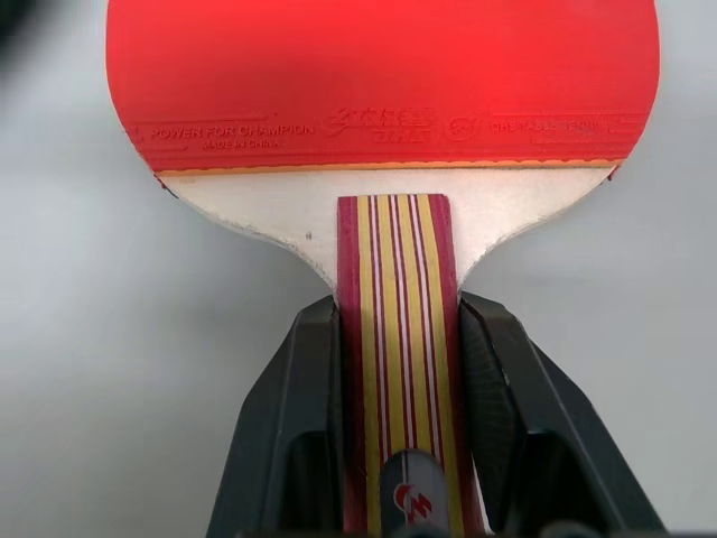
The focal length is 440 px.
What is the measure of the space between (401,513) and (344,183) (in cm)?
6.6

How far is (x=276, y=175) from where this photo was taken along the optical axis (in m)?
0.101

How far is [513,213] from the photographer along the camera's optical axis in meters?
0.100

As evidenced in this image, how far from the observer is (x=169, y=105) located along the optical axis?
0.101 m

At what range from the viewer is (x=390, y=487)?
7.1 centimetres

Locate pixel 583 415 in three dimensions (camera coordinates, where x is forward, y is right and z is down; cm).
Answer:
(6.2, 3.2, 2.1)

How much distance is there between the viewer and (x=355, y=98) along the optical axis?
103 mm

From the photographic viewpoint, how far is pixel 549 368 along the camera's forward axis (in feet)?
0.219

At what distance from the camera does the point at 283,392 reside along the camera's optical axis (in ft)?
0.213

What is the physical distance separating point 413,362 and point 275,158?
2.18 inches

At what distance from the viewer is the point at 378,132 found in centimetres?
10.2

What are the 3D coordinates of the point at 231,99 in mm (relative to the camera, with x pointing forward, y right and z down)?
(102, -28, -39)

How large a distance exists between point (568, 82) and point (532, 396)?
81mm

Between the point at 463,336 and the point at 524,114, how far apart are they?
0.057 meters

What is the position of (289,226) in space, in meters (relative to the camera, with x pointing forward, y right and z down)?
(0.098, -0.014, -0.009)

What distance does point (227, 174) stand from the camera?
10.1cm

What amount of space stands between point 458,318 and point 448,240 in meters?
0.017
